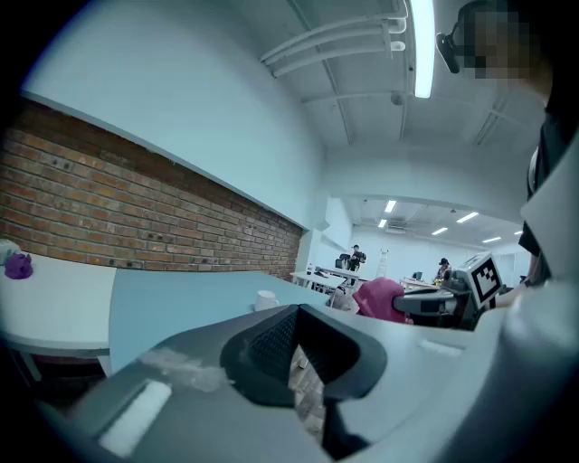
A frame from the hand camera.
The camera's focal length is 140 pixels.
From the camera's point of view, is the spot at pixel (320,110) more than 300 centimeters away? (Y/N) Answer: N
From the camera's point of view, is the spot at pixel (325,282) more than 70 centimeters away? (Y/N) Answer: Y
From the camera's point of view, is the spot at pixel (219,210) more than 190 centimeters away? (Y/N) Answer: N
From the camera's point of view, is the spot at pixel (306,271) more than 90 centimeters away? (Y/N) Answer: Y
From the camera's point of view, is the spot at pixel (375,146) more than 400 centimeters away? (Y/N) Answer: N
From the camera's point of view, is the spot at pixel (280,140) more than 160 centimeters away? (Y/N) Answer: N
